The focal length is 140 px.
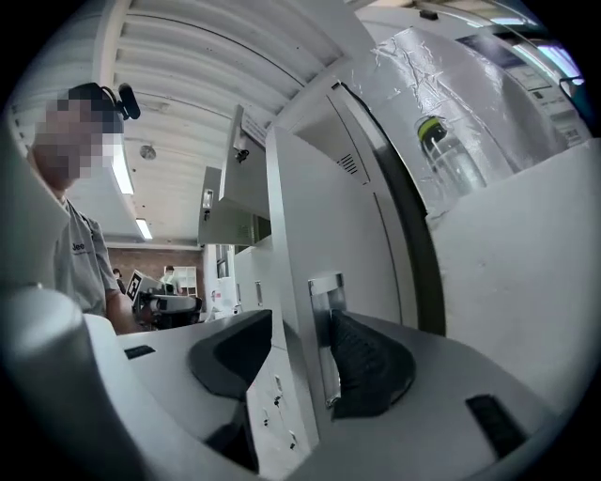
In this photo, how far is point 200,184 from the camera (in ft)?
6.714

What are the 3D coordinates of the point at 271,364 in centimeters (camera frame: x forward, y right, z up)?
(50.7, -13.2, -53.7)

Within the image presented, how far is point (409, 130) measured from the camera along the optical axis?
0.751 ft

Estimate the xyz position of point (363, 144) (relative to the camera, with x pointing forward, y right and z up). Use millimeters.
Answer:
(302, 158, 252)

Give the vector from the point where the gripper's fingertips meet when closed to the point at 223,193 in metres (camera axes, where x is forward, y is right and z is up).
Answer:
(0.166, -0.161, 0.158)

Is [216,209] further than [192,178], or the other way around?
[192,178]

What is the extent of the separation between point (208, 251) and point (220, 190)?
4445mm

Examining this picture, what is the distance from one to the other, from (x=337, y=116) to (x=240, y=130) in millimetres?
308

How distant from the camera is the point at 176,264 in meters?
3.719

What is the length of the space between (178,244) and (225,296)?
3.698m

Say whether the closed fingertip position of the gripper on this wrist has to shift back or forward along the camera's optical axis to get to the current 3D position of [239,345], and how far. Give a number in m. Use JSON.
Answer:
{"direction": "back", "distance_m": 0.046}

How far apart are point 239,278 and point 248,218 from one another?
0.351 m

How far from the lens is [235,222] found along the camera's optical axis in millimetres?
662

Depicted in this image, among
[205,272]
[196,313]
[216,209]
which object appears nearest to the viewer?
[196,313]

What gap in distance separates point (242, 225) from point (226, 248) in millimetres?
3169

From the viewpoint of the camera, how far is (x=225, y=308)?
1665 millimetres

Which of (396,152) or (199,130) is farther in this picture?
(199,130)

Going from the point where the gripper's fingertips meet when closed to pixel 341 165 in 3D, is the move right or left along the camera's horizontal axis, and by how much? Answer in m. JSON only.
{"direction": "right", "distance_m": 0.114}

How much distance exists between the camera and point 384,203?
0.878 feet

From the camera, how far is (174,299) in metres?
0.193

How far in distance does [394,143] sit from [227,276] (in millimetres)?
3729

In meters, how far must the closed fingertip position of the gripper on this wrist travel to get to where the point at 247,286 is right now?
0.678

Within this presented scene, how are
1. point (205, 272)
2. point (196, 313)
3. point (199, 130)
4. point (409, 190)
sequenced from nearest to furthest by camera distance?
point (196, 313), point (409, 190), point (199, 130), point (205, 272)

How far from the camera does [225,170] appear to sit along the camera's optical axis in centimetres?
28.6

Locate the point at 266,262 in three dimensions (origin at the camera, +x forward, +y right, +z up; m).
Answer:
(0.567, -0.145, -0.079)

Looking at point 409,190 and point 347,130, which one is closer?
point 409,190

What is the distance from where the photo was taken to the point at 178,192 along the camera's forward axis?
203.8 cm
